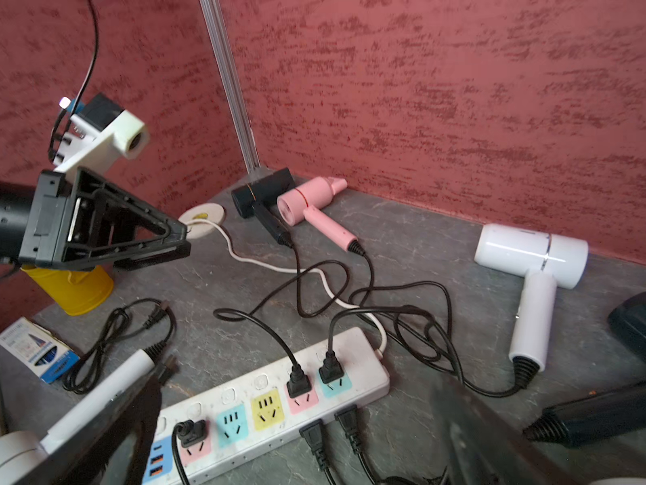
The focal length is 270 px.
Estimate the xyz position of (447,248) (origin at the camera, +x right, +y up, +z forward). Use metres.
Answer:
(0.220, -0.009, 0.515)

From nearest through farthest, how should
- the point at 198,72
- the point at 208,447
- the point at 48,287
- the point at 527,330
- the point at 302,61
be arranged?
1. the point at 208,447
2. the point at 527,330
3. the point at 48,287
4. the point at 302,61
5. the point at 198,72

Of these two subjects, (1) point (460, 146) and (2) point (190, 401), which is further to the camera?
(1) point (460, 146)

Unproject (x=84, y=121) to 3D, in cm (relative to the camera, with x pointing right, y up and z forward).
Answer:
(-20.3, 9.6, 20.9)

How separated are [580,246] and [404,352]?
265 millimetres

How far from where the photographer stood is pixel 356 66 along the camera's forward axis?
0.539 m

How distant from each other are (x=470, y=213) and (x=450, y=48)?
0.282 metres

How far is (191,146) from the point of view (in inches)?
28.21

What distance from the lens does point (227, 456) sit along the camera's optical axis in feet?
0.922

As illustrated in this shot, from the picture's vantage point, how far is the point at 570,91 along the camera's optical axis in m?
0.402

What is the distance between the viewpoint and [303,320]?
43.0 centimetres

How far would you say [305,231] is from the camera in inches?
23.18

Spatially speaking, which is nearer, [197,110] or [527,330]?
[527,330]

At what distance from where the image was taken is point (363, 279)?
480mm

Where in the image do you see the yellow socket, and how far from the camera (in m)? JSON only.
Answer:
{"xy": [269, 414], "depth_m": 0.307}

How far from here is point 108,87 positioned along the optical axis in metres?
0.525

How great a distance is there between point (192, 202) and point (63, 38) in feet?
1.341

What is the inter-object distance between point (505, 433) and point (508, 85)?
1.644 feet
